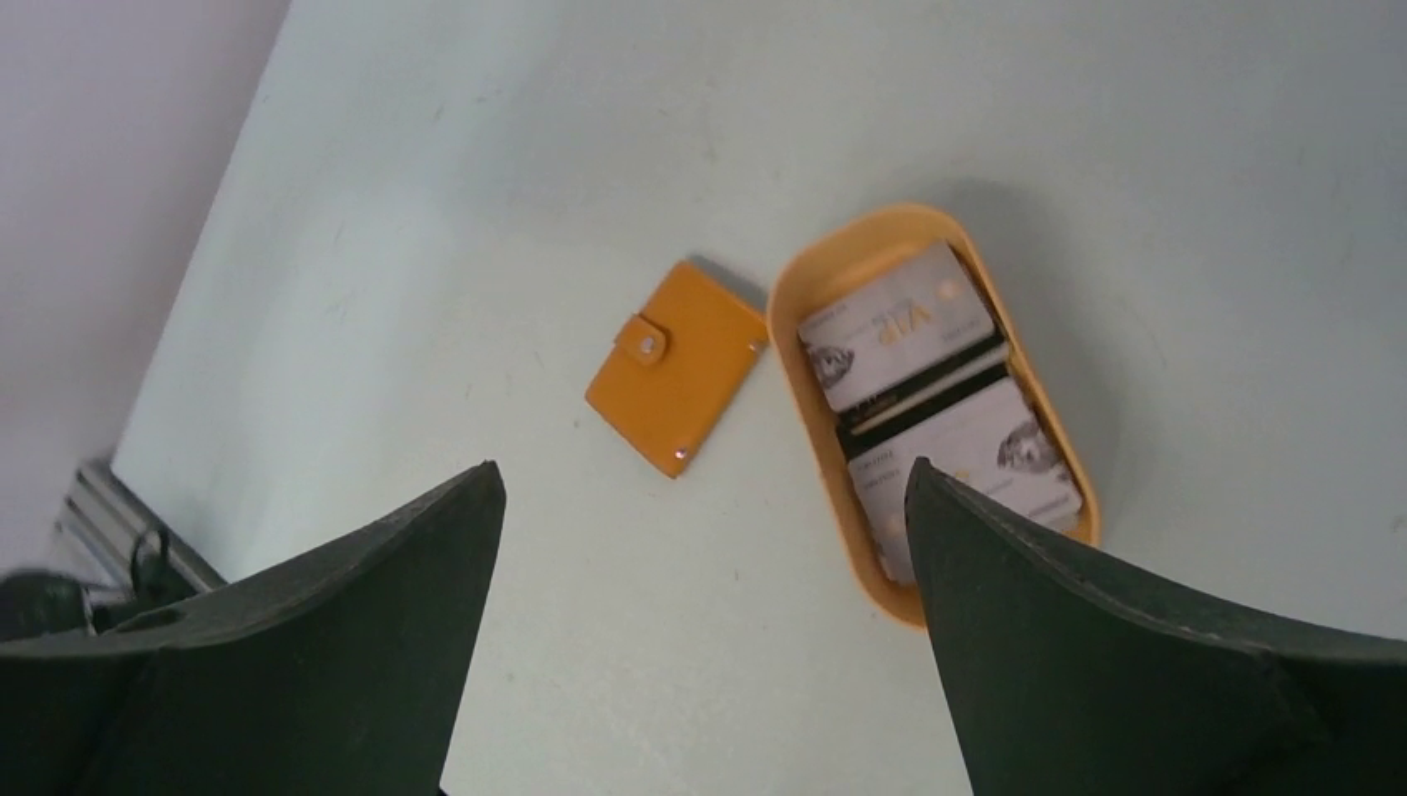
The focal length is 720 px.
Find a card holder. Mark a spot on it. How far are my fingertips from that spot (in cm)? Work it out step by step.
Where the fingertips would meet: pixel (701, 479), depth: about 14.9 cm
Card holder: pixel (686, 349), depth: about 40.6 cm
Forward = object depth - fingertip depth = 40.6 - 14.9 = 25.7 cm
Right of the fingertips: about -1.2 cm
Down from the fingertips: about -4.5 cm
Total distance = sqrt(forward^2 + right^2 + down^2) = sqrt(25.7^2 + (-1.2)^2 + (-4.5)^2) = 26.1 cm
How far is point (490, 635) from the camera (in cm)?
45.5
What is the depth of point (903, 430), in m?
0.338
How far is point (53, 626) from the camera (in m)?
0.510
